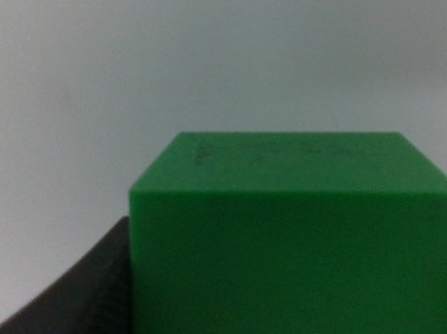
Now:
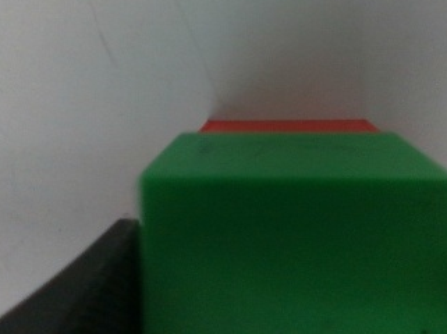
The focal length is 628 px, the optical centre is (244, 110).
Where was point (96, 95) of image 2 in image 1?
out of view
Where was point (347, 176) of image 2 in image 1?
on the gripper
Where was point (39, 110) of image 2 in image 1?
out of view
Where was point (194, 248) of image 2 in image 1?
moved
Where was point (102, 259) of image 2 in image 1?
on the gripper
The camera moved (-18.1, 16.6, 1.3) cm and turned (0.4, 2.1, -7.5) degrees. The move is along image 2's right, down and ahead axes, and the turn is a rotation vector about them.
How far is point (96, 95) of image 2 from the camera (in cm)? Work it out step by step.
Match in image 1: out of view, so can't triangulate
Depth by eye ≈ 18.8 cm
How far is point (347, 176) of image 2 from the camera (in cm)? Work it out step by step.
Match in image 1: it moves with the camera, so can't triangulate
Depth by eye ≈ 10.6 cm
